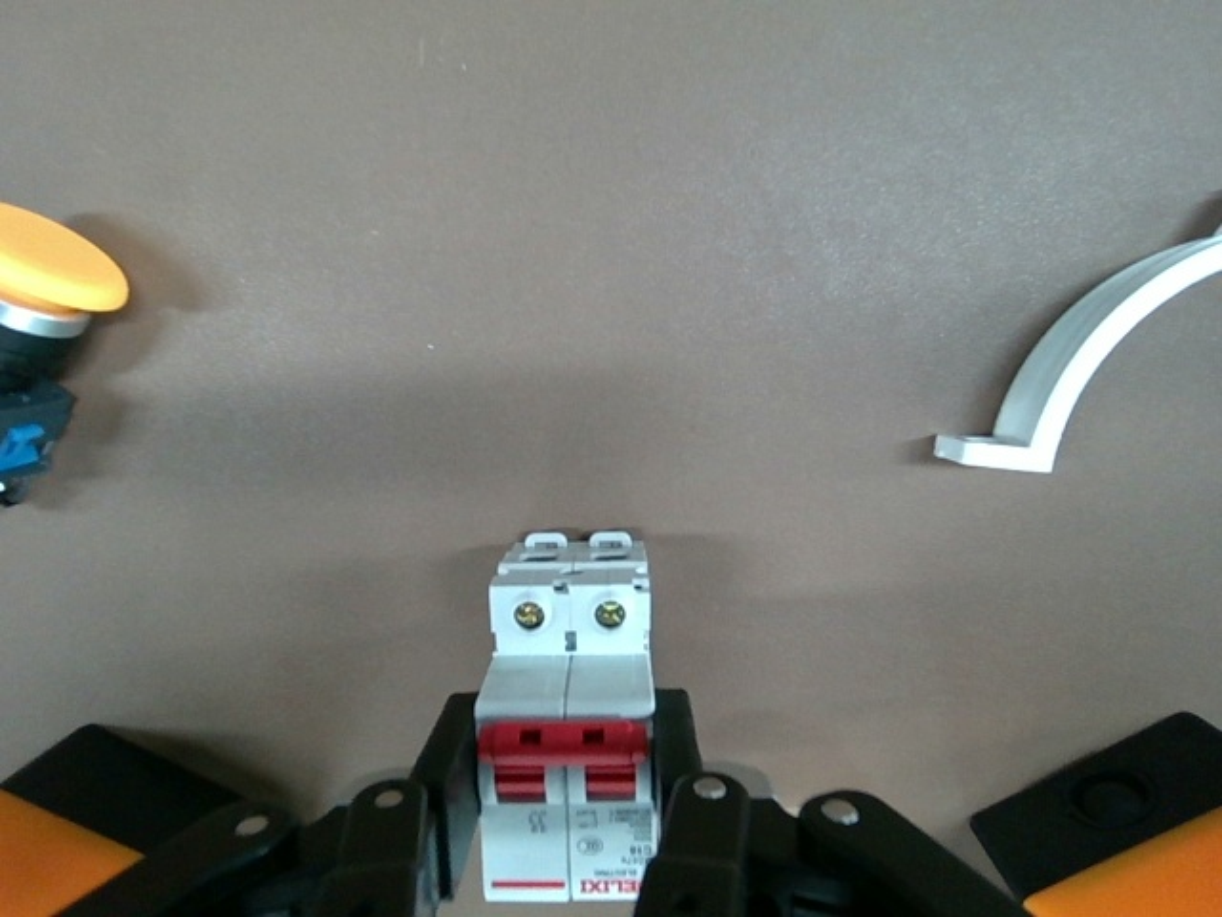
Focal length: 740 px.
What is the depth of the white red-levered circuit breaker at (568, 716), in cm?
14.4
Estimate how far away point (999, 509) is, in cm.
19.9
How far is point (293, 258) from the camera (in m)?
0.195
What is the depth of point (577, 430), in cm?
20.0
